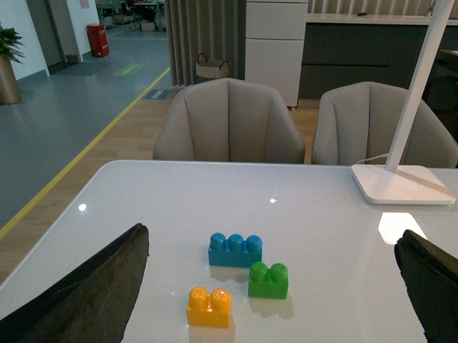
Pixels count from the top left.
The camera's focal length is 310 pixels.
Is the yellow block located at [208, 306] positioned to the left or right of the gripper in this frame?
The answer is left.
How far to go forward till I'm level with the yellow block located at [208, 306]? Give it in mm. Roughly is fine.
About 198 millimetres.
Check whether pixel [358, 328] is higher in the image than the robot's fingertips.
No.
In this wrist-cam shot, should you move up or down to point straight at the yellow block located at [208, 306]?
Down, in its own frame.
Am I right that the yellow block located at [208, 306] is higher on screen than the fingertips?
No.
